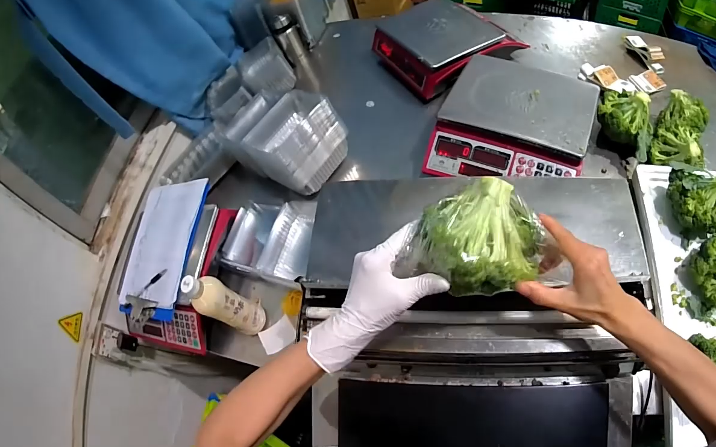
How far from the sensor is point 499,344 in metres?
0.412

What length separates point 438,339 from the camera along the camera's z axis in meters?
0.447

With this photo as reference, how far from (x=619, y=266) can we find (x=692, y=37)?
186.0 cm

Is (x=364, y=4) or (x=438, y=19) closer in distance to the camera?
(x=438, y=19)

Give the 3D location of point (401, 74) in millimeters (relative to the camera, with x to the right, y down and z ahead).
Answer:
(93, -376, 880)

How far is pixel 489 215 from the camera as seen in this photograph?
1.119 ft

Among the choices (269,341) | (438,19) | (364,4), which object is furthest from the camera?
(364,4)

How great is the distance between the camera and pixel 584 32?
84.7 centimetres

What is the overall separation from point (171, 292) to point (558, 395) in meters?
0.708

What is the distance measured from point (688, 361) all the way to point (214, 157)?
1014mm

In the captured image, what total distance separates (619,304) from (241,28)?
1199 millimetres

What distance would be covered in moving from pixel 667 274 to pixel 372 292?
0.521 m

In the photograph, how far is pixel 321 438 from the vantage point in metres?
0.490

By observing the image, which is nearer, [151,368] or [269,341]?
[269,341]

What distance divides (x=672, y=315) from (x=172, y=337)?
97.6cm

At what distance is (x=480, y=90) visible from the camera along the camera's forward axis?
0.682 meters

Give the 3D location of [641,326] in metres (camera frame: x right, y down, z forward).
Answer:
(0.275, 0.100, 0.276)

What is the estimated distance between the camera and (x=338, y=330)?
35.6 cm

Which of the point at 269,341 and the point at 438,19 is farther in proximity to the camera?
the point at 438,19

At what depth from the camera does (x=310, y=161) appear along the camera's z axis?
0.733 metres

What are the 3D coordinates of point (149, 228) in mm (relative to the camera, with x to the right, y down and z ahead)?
(-507, 1, 790)

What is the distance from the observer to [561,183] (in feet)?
1.563

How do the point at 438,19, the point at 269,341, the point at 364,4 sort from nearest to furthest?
the point at 269,341
the point at 438,19
the point at 364,4
